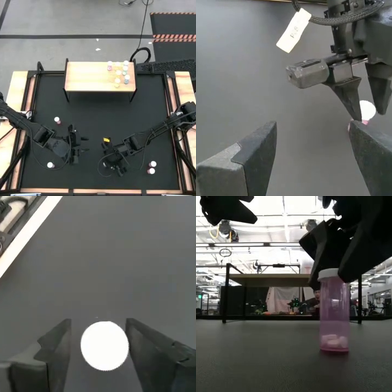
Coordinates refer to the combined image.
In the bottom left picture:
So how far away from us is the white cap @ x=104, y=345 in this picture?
approximately 0.100 metres
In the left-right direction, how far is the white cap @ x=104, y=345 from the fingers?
0.003 metres right
